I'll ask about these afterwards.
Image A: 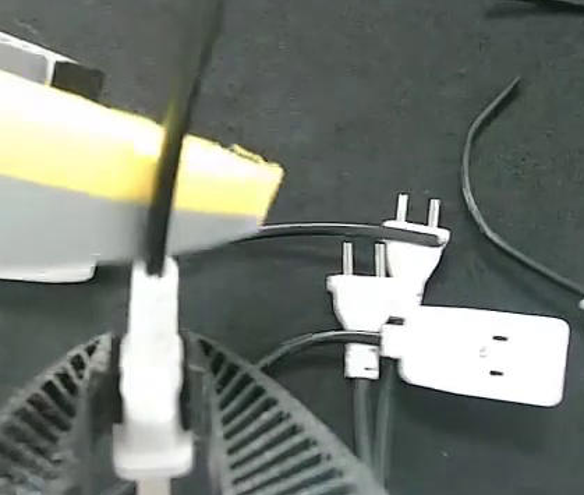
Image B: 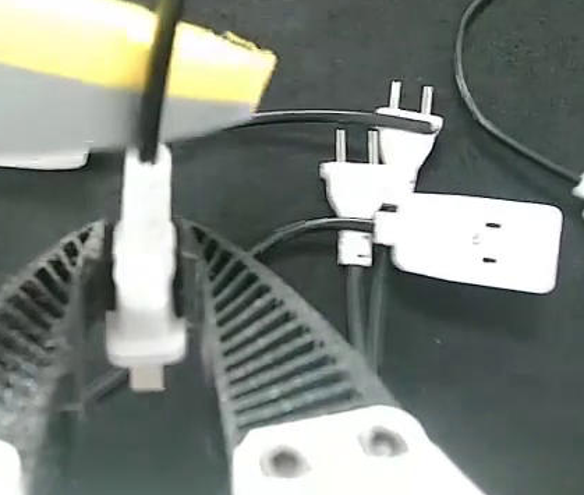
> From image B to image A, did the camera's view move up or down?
up
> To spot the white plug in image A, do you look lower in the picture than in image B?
yes
